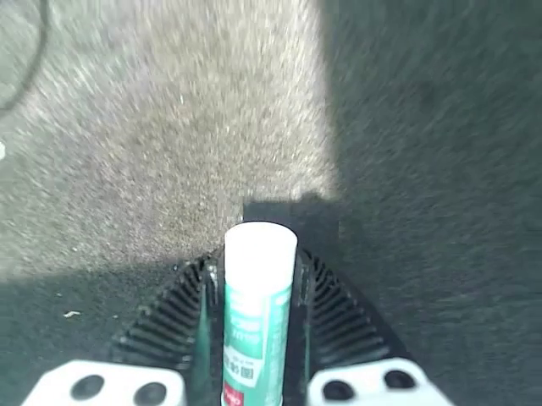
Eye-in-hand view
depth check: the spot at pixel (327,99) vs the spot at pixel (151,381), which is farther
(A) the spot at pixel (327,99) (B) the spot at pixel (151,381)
(A) the spot at pixel (327,99)
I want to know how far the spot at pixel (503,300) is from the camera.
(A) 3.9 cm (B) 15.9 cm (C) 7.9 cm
(B) 15.9 cm
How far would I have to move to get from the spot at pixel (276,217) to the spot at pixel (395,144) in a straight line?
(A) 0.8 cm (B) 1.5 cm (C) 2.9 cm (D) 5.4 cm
(D) 5.4 cm
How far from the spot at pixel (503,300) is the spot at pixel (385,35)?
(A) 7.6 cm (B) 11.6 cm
(B) 11.6 cm
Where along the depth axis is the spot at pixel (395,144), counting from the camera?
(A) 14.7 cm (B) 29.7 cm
(A) 14.7 cm
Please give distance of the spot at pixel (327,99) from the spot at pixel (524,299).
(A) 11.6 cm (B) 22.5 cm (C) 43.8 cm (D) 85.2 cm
(A) 11.6 cm
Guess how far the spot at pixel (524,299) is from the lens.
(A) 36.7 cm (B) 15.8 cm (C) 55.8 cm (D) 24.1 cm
(B) 15.8 cm
